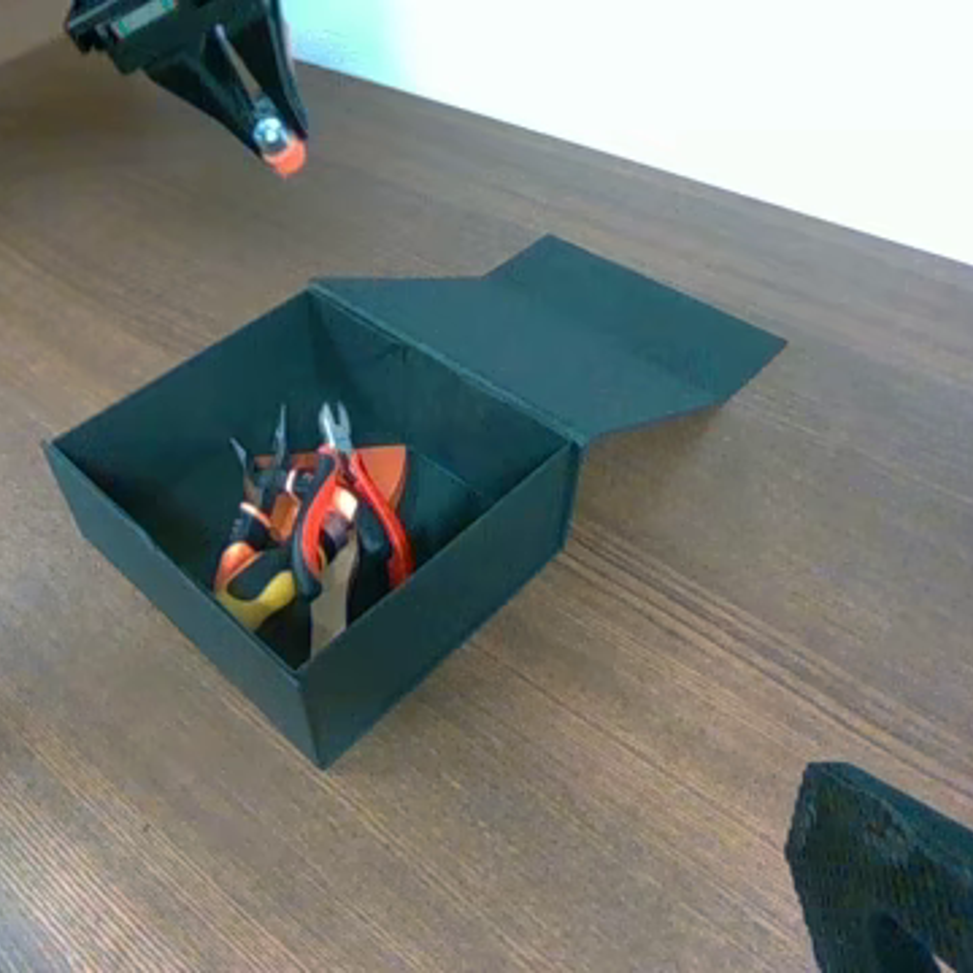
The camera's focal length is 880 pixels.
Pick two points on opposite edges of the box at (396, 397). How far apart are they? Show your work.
Actual span ≈ 21.5 cm
Edge pixels: (300, 292), (547, 561)
Apparent span = √((547 − 300)² + (561 − 292)²) = 365 px
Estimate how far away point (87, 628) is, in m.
0.46
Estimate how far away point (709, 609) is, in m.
0.45
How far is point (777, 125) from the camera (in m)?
0.67
